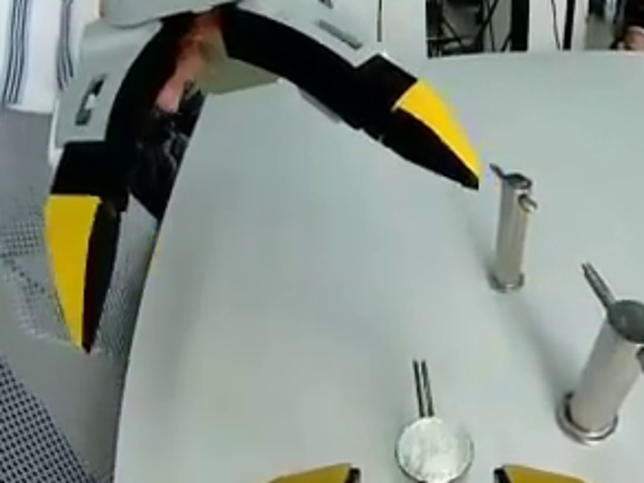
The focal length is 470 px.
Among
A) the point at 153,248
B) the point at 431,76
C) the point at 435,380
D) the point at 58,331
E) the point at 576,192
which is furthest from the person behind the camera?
the point at 431,76

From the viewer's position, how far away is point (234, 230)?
305mm

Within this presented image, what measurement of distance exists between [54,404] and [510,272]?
0.814 feet

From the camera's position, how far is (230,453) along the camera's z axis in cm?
18.2

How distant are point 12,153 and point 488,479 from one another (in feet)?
1.01

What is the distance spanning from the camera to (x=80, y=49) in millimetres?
163

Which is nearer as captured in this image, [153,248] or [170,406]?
[170,406]

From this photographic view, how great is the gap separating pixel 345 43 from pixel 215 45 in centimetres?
6.9

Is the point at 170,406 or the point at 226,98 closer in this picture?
the point at 170,406

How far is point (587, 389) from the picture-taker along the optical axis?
141 millimetres

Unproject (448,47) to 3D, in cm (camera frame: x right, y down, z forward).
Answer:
(69.4, -113.3, 247.0)

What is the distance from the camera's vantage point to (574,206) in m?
0.27

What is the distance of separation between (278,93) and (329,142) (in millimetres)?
147

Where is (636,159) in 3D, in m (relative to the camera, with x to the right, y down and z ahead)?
(0.240, -0.068, 0.300)

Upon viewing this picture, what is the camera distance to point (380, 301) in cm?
23.5

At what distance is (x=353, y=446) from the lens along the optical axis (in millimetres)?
175

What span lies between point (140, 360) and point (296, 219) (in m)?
0.13

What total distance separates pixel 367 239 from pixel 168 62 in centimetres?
15.0

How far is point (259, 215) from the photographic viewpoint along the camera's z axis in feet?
1.03

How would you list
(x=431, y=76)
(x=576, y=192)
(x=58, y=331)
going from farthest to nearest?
(x=431, y=76)
(x=576, y=192)
(x=58, y=331)

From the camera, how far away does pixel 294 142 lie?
15.33 inches

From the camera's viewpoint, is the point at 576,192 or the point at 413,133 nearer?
the point at 413,133

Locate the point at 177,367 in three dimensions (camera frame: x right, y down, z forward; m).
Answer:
(-0.075, 0.062, 0.224)
